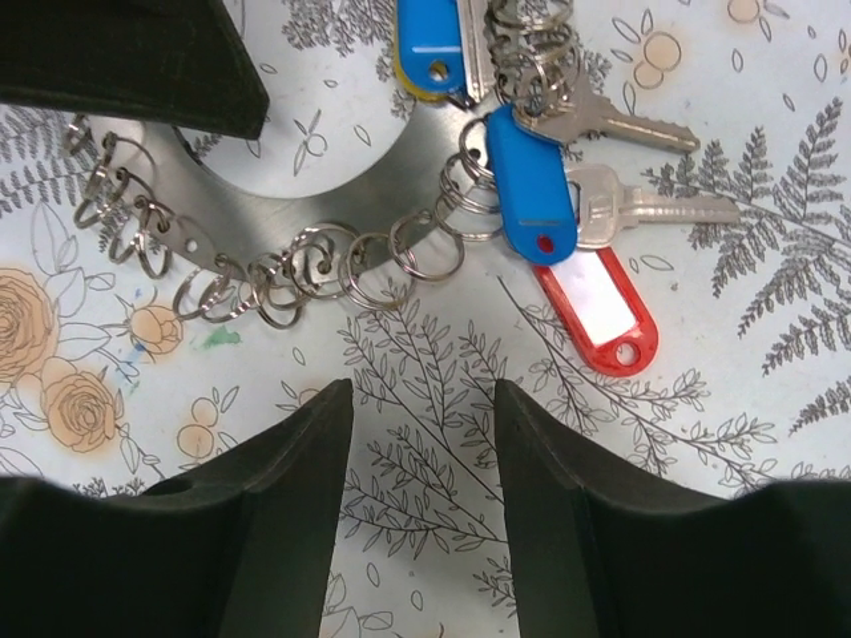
### From which side of the photo should a sideways-moving cover start so that the red tag @ (589, 289) stays visible longer than the blue tag @ (430, 52), right or left?
Left.

### Does the red tag @ (589, 289) fall inside the right half of the frame?
Yes.

### Reading the image from its top edge downward, does the red tag @ (589, 289) come before the blue tag @ (430, 52)?
No.

